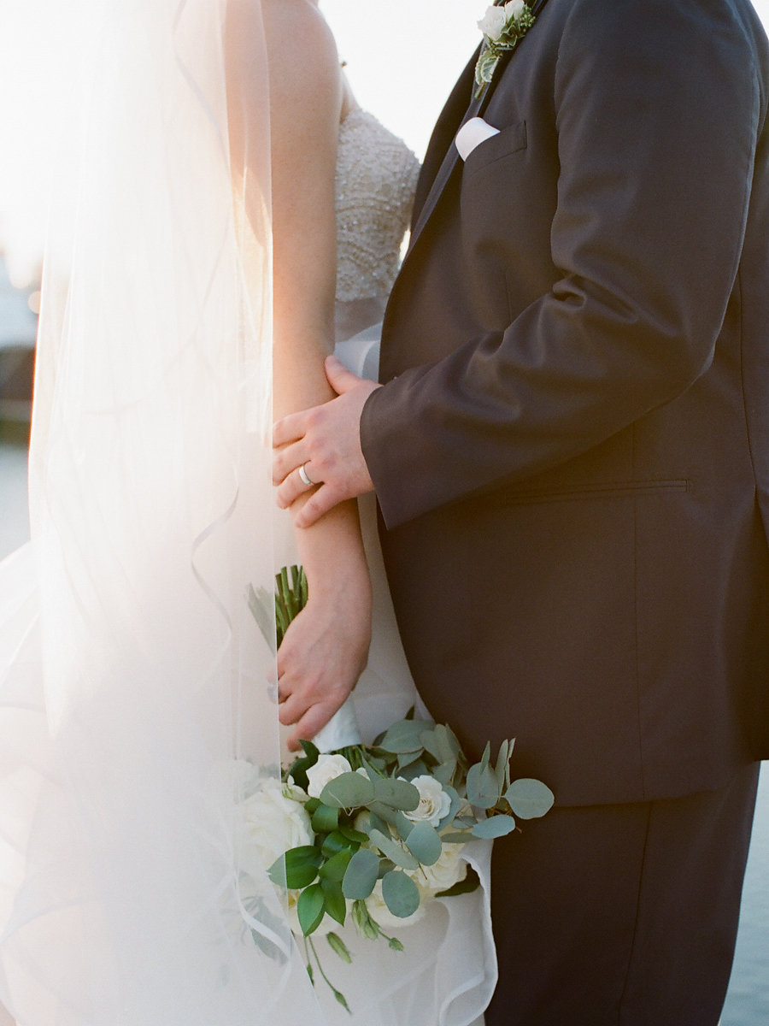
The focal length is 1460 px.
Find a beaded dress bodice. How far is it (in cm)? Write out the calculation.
Position in the image: (370, 206)
Opposite edges: (366, 298), (374, 118)
Span in pixels = √((374 - 366)² + (298 - 118)²) = 180 px
True span ≈ 18.4 cm
Distance from the camera = focal length · true span / span in pixels = 1460 · 18.4 / 180 = 149.2 cm
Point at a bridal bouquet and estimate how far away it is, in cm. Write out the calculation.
Position in the image: (384, 820)
Opposite edges: (344, 1005), (412, 712)
Span in pixels = √((412 - 344)² + (1005 - 712)²) = 301 px
True span ≈ 25.7 cm
Distance from the camera = focal length · true span / span in pixels = 1460 · 25.7 / 301 = 124.7 cm
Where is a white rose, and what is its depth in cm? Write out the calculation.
Position in the image: (272, 825)
Opposite edges: (251, 874), (290, 784)
Span in pixels = √((290 - 251)² + (874 - 784)²) = 98 px
True span ≈ 8.0 cm
Distance from the camera = focal length · true span / span in pixels = 1460 · 8.0 / 98 = 119.2 cm
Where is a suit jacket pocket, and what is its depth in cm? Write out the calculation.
Position in the image: (595, 491)
Opposite edges: (503, 498), (688, 484)
Span in pixels = √((688 - 503)² + (498 - 484)²) = 186 px
True span ≈ 16.2 cm
Distance from the camera = focal length · true span / span in pixels = 1460 · 16.2 / 186 = 127.2 cm
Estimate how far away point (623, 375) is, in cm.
119.1
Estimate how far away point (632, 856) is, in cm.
131.2
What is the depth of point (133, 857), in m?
1.154
